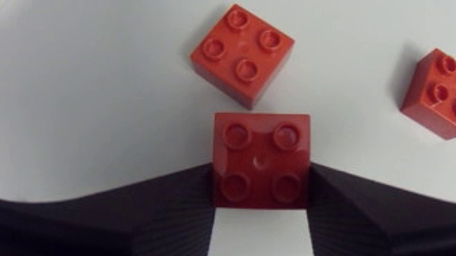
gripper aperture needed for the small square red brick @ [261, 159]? 0.032 metres
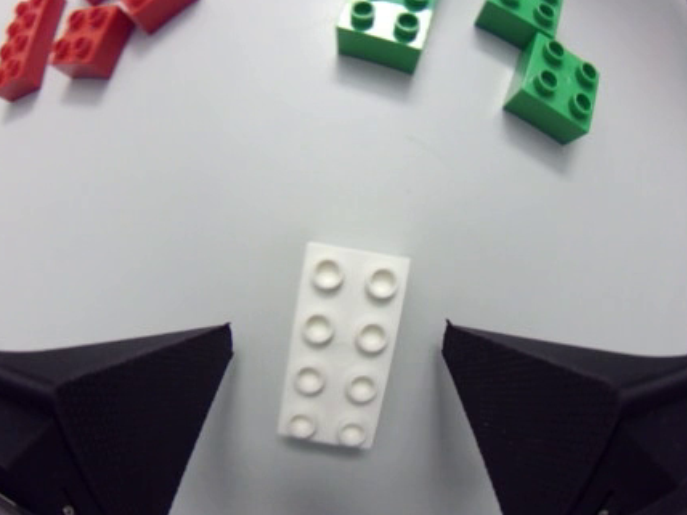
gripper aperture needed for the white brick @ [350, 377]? 0.031 metres
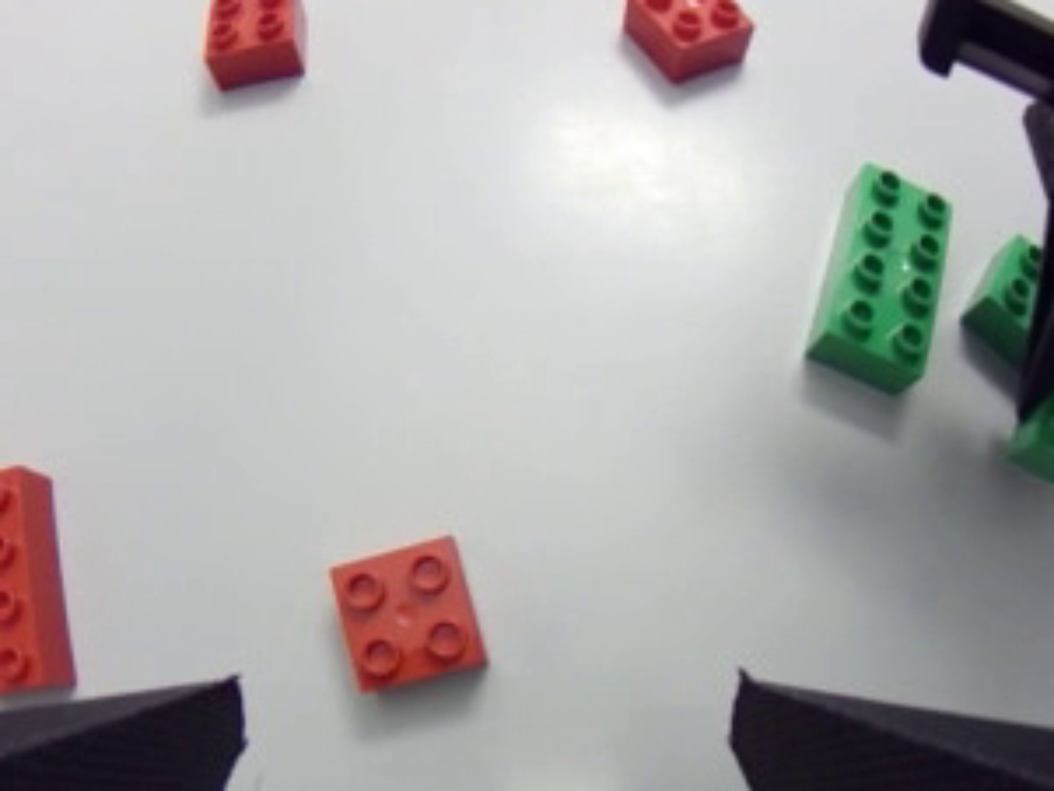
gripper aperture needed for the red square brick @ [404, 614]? 0.031 metres
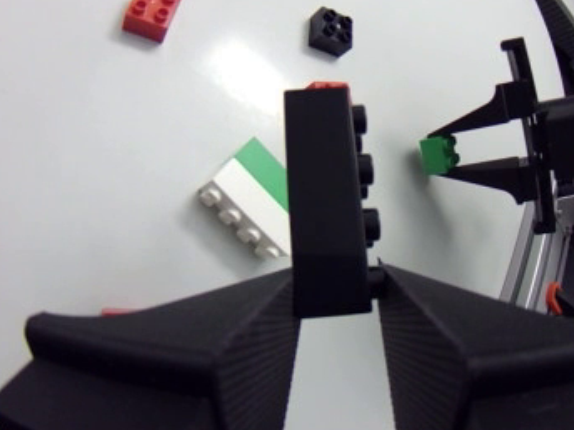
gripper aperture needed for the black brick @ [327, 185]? 0.023 metres
